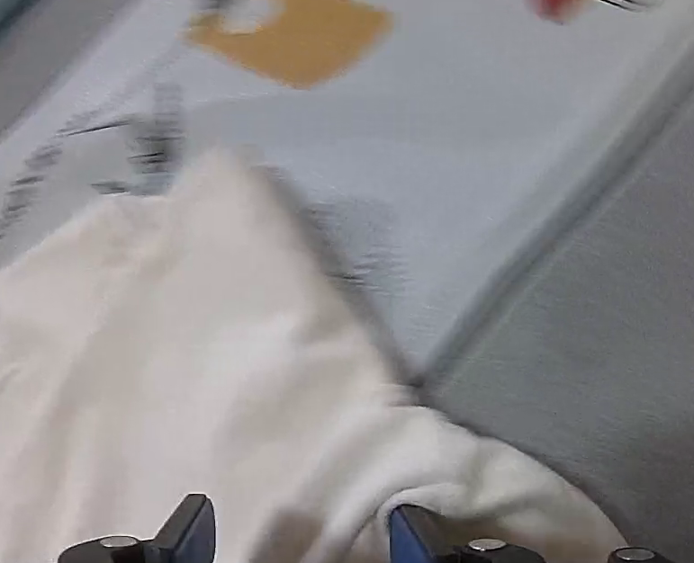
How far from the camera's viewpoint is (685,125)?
0.687 feet

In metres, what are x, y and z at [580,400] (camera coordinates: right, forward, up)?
(0.067, 0.184, -0.033)

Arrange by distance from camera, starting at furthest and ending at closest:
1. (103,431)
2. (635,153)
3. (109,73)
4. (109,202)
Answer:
(109,73) > (109,202) > (103,431) > (635,153)

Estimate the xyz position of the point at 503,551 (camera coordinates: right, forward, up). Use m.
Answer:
(0.024, 0.093, -0.040)

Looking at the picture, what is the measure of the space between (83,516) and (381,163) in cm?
17.5

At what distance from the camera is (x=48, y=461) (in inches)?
9.91

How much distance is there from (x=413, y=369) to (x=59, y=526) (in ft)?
0.496

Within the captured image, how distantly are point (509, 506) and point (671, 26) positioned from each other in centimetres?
19.7

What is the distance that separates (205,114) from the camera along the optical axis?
0.308 metres

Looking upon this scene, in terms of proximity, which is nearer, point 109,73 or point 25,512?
point 25,512

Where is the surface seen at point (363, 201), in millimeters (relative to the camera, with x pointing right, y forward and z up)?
(6, 247, 30)

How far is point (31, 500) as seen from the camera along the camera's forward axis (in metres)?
0.247

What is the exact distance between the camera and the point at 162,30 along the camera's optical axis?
36.1cm

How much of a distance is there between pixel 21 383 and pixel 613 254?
0.250 meters

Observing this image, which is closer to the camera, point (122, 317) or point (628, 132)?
point (628, 132)

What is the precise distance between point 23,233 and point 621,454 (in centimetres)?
30.1

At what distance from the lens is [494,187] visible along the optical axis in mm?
228

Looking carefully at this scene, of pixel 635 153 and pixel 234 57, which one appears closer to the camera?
pixel 635 153

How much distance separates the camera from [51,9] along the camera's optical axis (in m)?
0.449

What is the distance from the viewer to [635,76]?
0.742ft

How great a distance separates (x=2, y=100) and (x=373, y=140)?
29.9cm

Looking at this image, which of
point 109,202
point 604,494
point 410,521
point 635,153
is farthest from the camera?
point 109,202

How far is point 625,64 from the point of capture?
0.757 feet
